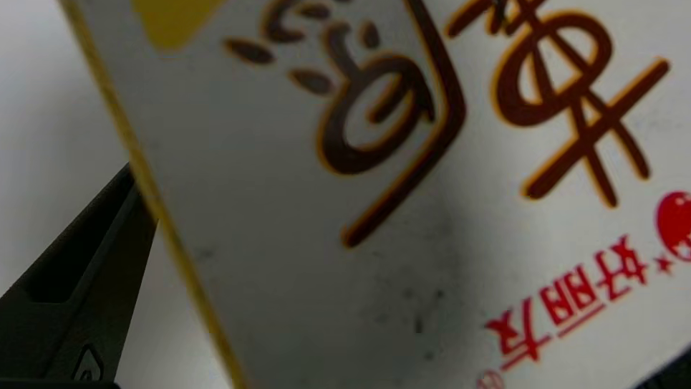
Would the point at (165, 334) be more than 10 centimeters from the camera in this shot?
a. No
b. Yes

b

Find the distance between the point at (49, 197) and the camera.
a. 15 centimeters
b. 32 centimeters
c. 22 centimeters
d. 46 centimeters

c

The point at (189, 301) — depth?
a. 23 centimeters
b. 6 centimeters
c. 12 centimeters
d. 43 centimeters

a

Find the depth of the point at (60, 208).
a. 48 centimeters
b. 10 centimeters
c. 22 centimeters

c

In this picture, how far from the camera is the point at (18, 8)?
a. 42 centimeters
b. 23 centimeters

b

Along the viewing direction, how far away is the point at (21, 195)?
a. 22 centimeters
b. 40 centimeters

a

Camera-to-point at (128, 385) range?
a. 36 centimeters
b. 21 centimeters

b

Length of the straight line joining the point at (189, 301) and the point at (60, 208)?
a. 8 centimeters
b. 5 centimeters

a

